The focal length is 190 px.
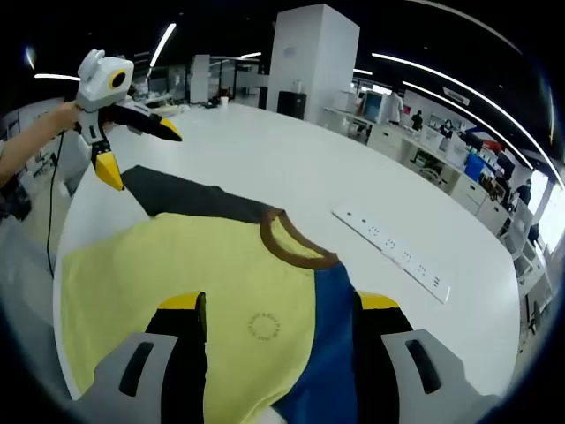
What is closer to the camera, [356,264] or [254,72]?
[356,264]

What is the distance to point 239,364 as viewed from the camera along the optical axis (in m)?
0.14

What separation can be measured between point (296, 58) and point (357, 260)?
308.1 centimetres

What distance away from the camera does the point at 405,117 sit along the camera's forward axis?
4237mm

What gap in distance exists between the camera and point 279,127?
836 mm

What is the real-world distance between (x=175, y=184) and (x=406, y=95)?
272.17 inches

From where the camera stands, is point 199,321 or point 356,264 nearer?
point 199,321

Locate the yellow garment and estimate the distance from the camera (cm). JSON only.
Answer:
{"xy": [216, 256], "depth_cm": 24.7}

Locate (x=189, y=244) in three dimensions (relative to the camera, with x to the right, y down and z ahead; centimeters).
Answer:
(-13.5, 4.7, 25.6)

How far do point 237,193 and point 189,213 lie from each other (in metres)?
0.11

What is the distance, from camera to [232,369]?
5.30 inches

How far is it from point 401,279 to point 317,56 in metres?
2.86

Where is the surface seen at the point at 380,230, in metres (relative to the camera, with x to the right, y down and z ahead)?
(0.201, 0.036, 0.333)

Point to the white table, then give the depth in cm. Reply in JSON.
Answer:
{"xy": [264, 158], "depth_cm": 52.5}

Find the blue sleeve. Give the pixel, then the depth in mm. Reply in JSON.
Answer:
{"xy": [332, 345], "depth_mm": 164}

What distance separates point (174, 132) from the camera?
0.800 feet

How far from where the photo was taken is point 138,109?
7.51 inches

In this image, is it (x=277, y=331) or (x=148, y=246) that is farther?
(x=148, y=246)

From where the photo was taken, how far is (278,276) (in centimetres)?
23.6

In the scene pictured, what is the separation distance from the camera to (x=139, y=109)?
19.4 cm
